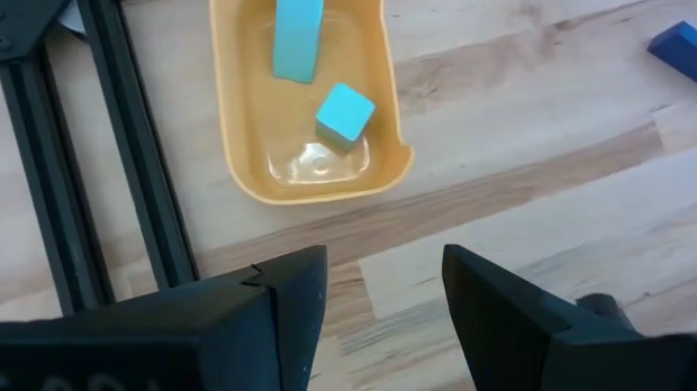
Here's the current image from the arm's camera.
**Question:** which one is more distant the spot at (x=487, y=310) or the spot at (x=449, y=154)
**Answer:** spot at (x=449, y=154)

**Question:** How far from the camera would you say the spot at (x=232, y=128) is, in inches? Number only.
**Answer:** 8.3

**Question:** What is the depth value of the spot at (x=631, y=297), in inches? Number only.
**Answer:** 10.8

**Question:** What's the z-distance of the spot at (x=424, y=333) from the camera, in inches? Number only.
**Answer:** 10.0

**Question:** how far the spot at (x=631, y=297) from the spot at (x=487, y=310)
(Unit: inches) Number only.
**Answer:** 11.0

